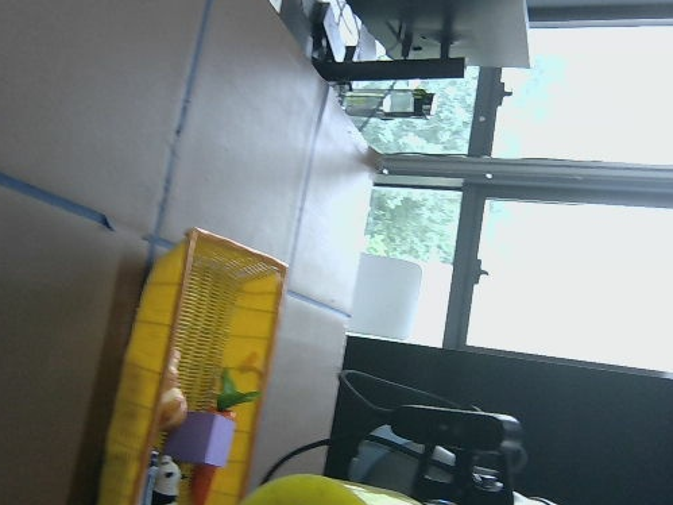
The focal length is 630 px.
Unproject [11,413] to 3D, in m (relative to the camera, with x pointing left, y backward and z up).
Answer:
(0.290, -0.563, -0.144)

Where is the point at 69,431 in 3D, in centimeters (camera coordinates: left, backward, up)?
(26.9, -63.4, -18.0)

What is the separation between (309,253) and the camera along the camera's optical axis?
121.0 cm

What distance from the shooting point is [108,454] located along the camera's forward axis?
2.201ft

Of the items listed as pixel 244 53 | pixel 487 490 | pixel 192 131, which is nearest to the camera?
pixel 487 490

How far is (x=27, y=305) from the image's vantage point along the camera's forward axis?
57.2 cm

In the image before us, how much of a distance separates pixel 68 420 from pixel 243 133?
468mm

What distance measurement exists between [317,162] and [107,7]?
23.72 inches

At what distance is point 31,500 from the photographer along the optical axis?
59.3 centimetres

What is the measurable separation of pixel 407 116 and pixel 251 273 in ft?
2.631

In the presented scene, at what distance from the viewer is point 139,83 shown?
2.278 ft

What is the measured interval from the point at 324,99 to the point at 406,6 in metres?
0.232

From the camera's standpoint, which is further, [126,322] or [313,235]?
[313,235]

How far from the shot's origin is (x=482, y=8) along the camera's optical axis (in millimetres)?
1169

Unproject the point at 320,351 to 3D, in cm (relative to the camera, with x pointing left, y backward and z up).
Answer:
(3.4, -131.9, -20.9)

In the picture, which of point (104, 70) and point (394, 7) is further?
point (394, 7)

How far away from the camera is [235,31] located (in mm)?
876

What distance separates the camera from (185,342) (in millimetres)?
809

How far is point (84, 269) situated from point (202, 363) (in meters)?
0.266

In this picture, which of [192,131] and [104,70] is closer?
[104,70]

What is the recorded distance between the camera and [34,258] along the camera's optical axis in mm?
575

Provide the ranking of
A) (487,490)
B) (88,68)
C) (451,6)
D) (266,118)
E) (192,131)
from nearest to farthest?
(487,490), (88,68), (192,131), (266,118), (451,6)

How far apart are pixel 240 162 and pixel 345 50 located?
750 mm
